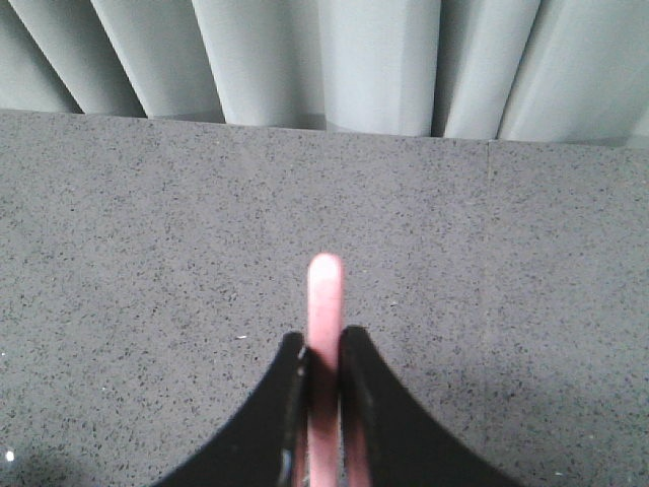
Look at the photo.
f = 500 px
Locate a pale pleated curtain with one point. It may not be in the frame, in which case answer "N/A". column 335, row 60
